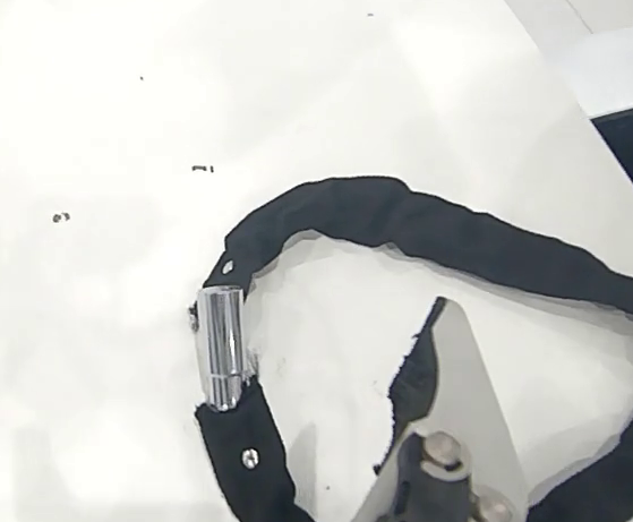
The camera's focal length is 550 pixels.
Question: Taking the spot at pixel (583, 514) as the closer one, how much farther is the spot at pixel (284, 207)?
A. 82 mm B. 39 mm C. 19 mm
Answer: B.

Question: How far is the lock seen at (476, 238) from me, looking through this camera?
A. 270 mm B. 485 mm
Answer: A.

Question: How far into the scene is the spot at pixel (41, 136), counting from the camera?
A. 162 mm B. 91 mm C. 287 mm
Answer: C.

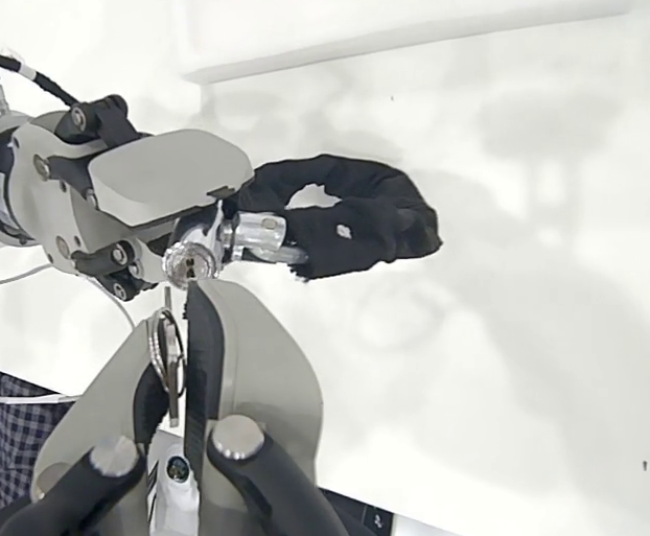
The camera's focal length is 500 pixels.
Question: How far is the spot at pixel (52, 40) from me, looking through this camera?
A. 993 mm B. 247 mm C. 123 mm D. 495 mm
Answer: D.

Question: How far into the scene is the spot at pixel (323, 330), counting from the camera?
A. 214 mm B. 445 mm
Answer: B.

